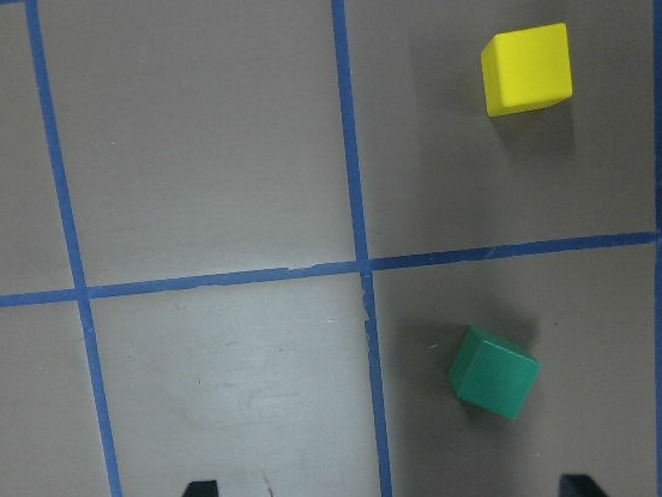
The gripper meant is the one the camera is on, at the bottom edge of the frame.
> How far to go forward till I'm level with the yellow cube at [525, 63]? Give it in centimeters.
Approx. 24.8 centimeters.
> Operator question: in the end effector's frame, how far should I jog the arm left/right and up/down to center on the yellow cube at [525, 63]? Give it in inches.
Right: 4.5 inches, up: 7.4 inches.
